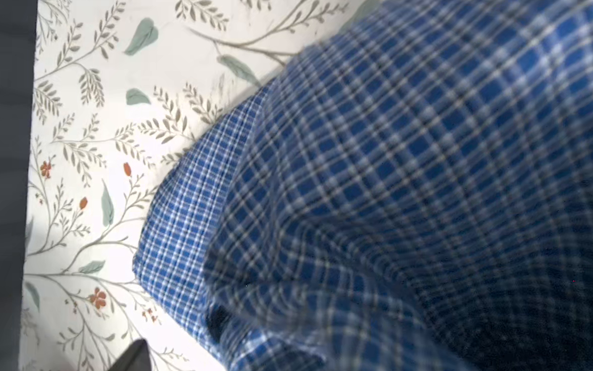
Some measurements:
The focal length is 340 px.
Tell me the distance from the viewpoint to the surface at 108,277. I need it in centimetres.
24.7 cm.
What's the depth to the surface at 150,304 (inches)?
9.3 in.
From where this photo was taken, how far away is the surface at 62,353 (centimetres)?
26.6 cm.
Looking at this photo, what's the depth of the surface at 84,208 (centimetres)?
24.9 cm.
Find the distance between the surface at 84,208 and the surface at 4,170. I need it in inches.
4.1 in.
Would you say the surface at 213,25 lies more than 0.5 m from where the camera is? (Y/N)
N.
